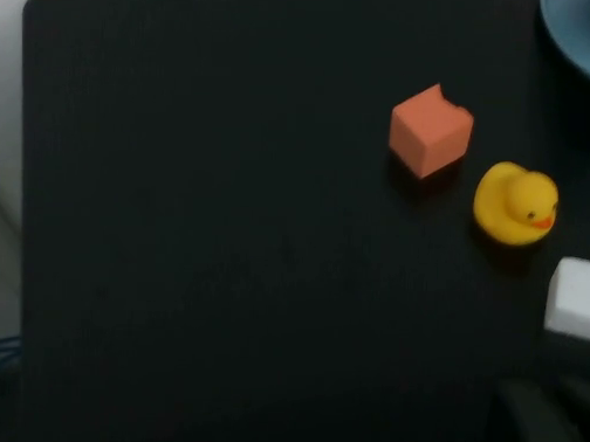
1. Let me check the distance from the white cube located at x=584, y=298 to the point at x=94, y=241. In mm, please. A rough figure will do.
307mm.
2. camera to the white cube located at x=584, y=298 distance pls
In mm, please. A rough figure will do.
405mm.
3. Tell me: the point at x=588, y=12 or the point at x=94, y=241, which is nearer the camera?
The point at x=94, y=241.
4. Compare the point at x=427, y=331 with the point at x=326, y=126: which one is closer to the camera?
The point at x=427, y=331.
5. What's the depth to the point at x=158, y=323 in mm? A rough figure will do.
439mm.
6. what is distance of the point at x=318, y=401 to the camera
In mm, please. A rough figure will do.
405mm.
